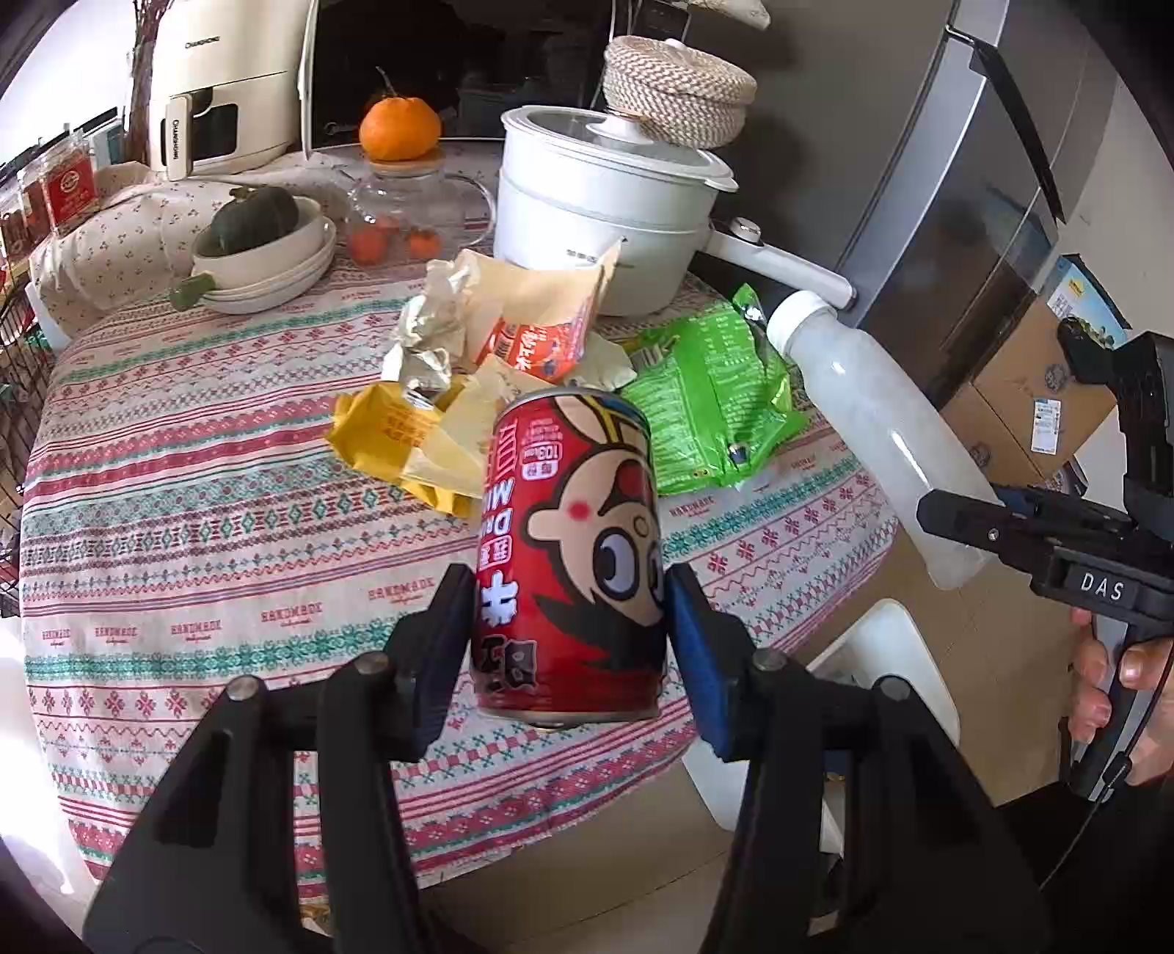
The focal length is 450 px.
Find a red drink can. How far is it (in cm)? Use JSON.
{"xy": [571, 542], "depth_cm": 9.9}
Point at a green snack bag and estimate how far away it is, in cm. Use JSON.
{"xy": [704, 410], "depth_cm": 31.3}
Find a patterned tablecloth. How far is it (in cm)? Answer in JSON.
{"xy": [184, 514], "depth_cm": 22.9}
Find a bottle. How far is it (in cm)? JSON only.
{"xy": [874, 434], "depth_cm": 17.1}
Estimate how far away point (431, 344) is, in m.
0.32
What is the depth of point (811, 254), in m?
0.50
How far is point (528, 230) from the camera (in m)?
0.38
